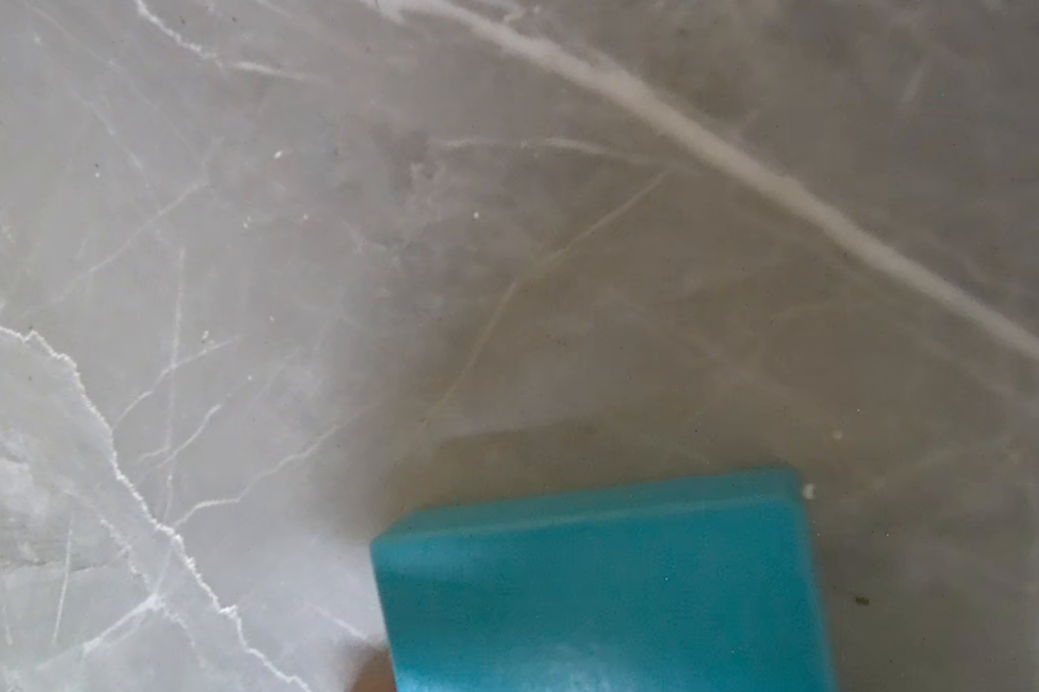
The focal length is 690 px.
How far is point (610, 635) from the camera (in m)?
0.09
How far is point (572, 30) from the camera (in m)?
0.10
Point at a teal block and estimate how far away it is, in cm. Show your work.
Location: (618, 618)
Edges: (393, 660), (820, 609)
Size in pixels = sqrt((820 - 393)^2 + (660 - 609)^2) = 430 px
Real size ≈ 5.9 cm
Distance from the camera = focal length * real size / size in pixels = 690 * 5.9 / 430 = 9.5 cm
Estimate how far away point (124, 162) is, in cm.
13.7
